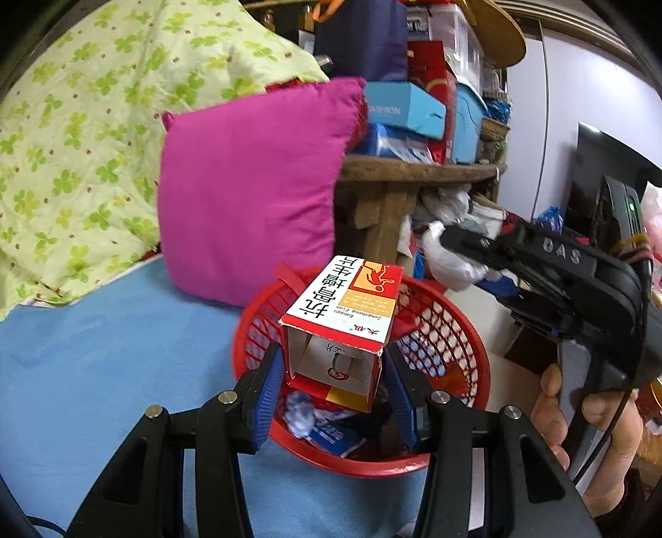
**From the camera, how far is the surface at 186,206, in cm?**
roughly 34.3 centimetres

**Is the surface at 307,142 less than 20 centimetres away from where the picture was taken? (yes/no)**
no

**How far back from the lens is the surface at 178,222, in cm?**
roughly 36.2 centimetres

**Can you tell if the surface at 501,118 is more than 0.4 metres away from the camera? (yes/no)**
yes

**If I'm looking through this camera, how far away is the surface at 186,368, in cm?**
roughly 32.4 centimetres

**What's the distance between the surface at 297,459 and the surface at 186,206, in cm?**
roughly 38.7 centimetres

